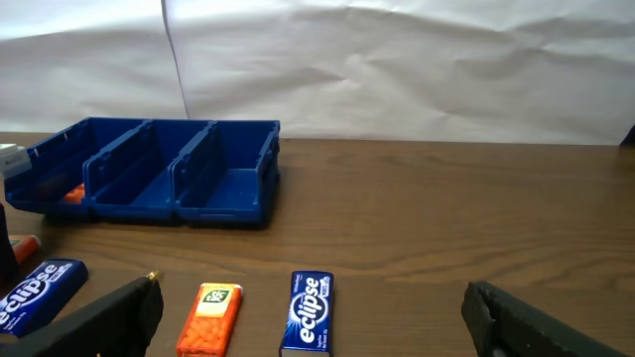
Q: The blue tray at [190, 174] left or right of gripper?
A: Left
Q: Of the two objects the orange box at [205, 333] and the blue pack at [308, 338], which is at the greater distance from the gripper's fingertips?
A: The orange box
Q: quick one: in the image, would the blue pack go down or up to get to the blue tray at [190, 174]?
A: Up
